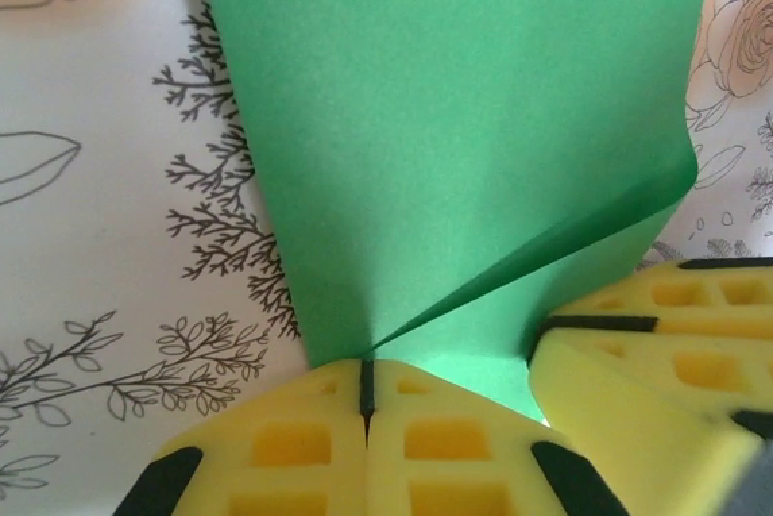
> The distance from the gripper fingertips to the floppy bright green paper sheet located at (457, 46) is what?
roughly 6.0 centimeters
